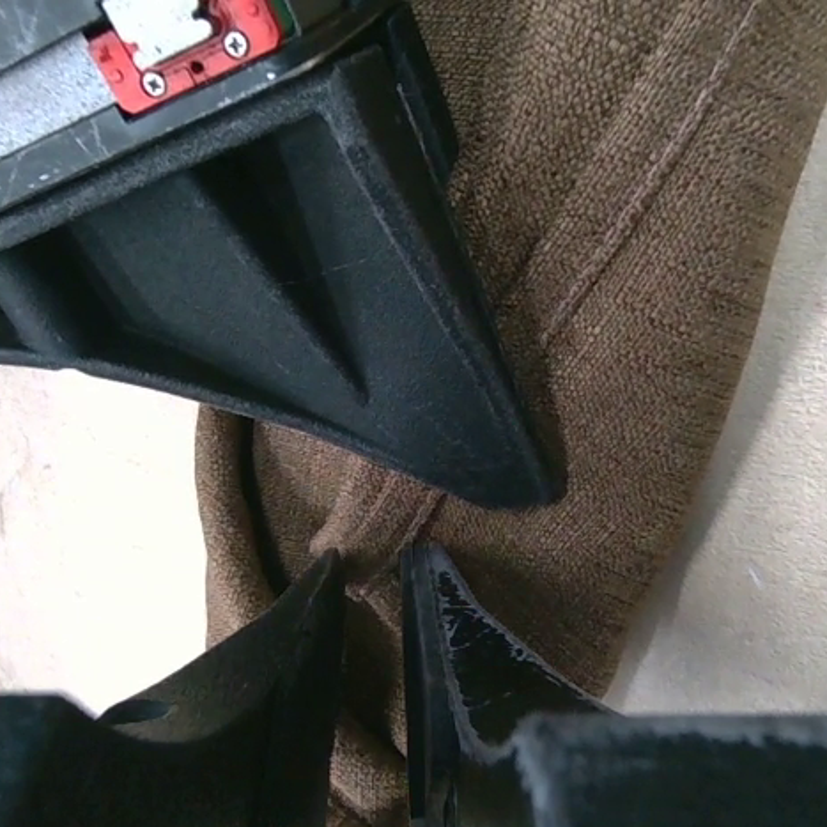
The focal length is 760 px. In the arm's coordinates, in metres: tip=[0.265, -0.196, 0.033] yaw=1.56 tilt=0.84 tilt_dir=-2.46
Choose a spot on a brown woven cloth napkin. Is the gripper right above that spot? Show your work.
Brown woven cloth napkin: at (634, 105)
Where the gripper would land: (391, 557)
Error right in the image ≈ 0.046 m
Error up in the image ≈ 0.078 m
Image right, in the arm's axes = (cos(yaw), sin(yaw)) = (cos(1.56), sin(1.56)) = (0.011, 1.000)
Image up, in the arm's axes = (-sin(yaw), cos(yaw)) = (-1.000, 0.011)
Move = error right × image right + error up × image up = 0.046 × (0.011, 1.000) + 0.078 × (-1.000, 0.011) = (-0.077, 0.047) m
New position = tip + move = (0.265, -0.196) + (-0.077, 0.047) = (0.188, -0.149) m
Length of the move = √((-0.077)² + 0.047²) = 0.090 m
Lined up (within 0.02 m)? 0.090 ≥ 0.02, so no
